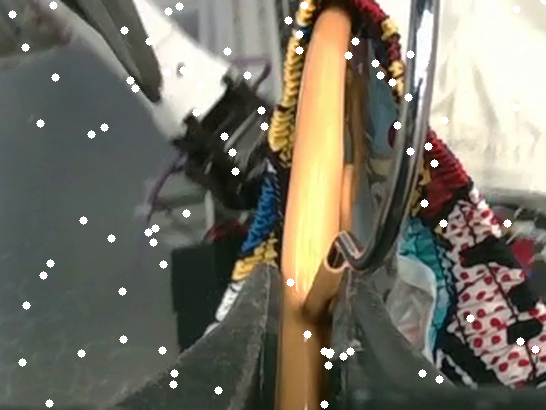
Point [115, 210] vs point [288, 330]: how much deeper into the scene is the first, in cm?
roughly 62.9 cm
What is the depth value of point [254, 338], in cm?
roughly 10.1 cm
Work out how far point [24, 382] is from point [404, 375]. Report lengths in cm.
roughly 64.3 cm
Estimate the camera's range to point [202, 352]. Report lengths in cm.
roughly 9.8 cm
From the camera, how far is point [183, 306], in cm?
roughly 66.8 cm
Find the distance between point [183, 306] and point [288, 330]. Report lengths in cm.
roughly 56.5 cm
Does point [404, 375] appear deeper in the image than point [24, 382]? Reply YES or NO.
NO
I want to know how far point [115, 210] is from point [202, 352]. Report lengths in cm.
roughly 66.1 cm
